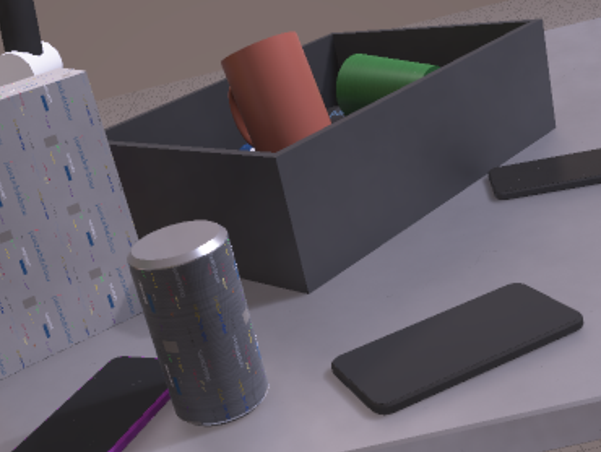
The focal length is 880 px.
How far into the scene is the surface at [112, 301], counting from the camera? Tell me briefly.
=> The estimated depth of the surface at [112, 301] from the camera is 74.5 centimetres.
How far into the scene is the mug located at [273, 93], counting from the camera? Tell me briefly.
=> The estimated depth of the mug located at [273, 93] from the camera is 80.5 centimetres.
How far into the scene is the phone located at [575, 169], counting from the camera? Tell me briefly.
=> The estimated depth of the phone located at [575, 169] from the camera is 82.5 centimetres.
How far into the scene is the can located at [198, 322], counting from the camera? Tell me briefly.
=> The estimated depth of the can located at [198, 322] from the camera is 54.4 centimetres.
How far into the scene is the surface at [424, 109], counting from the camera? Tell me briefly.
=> The estimated depth of the surface at [424, 109] from the camera is 80.6 centimetres.
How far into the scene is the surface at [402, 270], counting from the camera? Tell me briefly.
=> The estimated depth of the surface at [402, 270] from the camera is 72.8 centimetres.
